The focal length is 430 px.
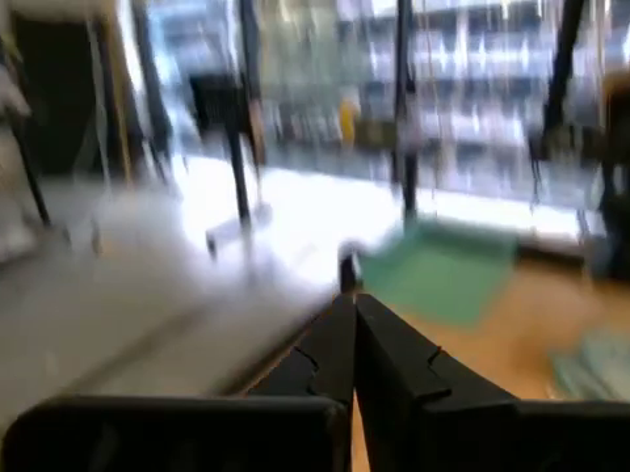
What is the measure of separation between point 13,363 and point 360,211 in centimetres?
250.3

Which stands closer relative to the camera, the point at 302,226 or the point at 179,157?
the point at 302,226

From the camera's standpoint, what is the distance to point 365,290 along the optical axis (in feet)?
2.230

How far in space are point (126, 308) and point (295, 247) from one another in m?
1.160

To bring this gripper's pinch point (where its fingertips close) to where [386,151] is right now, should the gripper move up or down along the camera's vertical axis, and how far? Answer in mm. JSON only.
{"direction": "up", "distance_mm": 419}

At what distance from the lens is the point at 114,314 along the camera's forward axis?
2235 mm

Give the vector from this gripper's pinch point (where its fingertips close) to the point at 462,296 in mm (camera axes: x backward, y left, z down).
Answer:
(-544, -217, 74)

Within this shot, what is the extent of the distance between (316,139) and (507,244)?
5.944 ft

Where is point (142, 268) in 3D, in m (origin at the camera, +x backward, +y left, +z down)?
(-2.746, 1.120, 0.209)

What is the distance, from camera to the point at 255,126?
278.3 cm

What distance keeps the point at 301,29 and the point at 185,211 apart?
1.784 m

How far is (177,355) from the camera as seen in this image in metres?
1.898

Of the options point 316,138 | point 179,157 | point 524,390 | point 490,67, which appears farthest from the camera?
point 179,157

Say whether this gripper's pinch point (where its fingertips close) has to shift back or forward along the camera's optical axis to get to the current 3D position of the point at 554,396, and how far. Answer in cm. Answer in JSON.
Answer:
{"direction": "forward", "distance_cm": 36.0}

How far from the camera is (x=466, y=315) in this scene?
61.8 centimetres

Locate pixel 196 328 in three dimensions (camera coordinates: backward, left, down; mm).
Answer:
(-2095, 588, 459)

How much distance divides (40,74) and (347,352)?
418.9cm

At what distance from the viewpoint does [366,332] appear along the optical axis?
0.274 feet

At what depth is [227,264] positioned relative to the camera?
2.749 meters

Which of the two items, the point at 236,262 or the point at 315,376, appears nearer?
the point at 315,376

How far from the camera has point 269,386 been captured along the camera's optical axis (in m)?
0.062

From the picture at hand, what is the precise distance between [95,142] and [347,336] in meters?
4.292

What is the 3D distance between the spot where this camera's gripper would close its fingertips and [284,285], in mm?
2379

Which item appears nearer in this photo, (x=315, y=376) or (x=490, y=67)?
(x=315, y=376)

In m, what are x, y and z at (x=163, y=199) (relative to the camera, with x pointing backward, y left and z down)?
(-4.036, 1.442, -0.342)

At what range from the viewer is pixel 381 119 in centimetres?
200.7

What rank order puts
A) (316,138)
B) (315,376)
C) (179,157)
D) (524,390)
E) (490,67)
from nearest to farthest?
(315,376) → (524,390) → (316,138) → (490,67) → (179,157)
